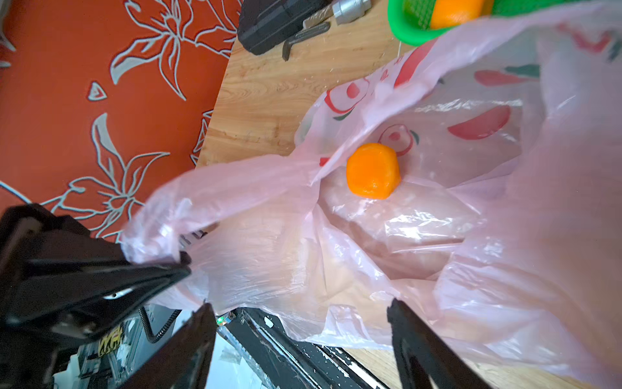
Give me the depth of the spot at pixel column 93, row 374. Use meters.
0.852 m
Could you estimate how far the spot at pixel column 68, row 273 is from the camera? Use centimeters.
13.9 cm
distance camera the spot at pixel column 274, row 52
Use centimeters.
57.5 cm
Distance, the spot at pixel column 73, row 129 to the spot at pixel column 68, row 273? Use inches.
22.7 in
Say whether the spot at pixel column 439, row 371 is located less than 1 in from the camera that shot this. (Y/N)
N
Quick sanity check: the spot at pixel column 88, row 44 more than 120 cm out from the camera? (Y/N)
N
